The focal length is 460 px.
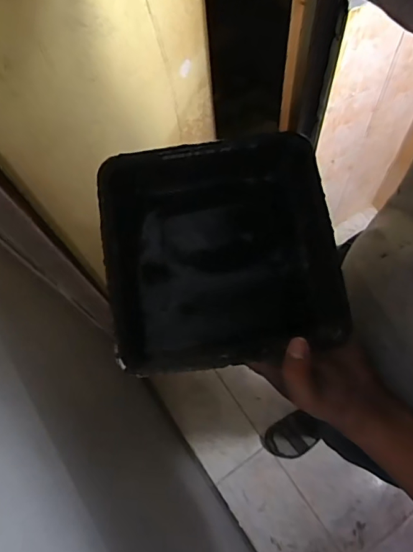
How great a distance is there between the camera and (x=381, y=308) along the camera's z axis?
0.430m

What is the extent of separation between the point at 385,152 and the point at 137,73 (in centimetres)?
80.3

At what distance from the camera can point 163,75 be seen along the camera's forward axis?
1022mm

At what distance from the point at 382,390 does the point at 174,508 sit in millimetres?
497

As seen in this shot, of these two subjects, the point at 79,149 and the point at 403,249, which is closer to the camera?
the point at 403,249

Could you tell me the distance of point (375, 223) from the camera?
479 millimetres

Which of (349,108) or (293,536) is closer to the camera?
(349,108)

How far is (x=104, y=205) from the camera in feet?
1.420

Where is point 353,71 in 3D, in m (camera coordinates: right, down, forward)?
(0.304, -0.422, 0.927)

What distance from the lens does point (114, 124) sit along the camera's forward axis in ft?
3.094

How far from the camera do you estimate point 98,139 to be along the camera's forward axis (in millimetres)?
920

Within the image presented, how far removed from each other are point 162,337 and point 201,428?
3.864 ft

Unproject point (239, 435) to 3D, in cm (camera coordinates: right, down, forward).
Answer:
(10.7, 51.3, 152.0)

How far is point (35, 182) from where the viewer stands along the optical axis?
2.725 feet

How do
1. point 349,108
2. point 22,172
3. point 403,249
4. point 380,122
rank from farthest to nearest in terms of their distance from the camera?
point 380,122 → point 349,108 → point 22,172 → point 403,249

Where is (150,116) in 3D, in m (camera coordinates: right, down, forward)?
(-0.131, -0.378, 1.083)

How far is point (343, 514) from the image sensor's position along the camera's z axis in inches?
55.00

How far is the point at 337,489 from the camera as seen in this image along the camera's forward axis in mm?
1427

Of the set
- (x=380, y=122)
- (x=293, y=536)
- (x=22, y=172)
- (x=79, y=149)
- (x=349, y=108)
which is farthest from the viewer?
(x=293, y=536)

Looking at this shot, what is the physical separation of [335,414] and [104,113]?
71.9cm

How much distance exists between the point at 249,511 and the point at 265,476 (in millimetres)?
110

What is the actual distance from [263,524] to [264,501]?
0.060 metres

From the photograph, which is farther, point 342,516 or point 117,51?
point 342,516
